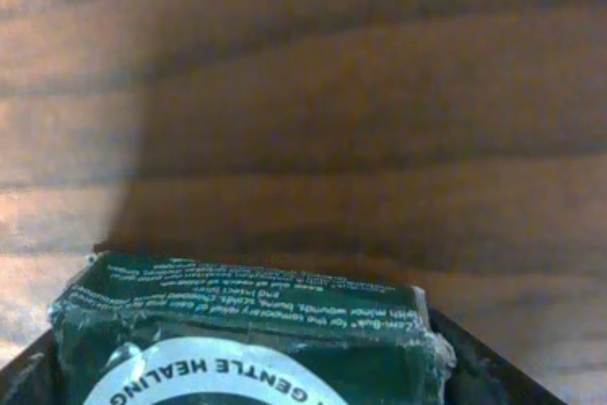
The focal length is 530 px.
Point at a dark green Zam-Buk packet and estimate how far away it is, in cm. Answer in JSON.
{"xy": [259, 370], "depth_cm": 7.5}
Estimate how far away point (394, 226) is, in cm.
9.5
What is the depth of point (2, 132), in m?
0.106
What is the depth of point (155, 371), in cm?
7.7
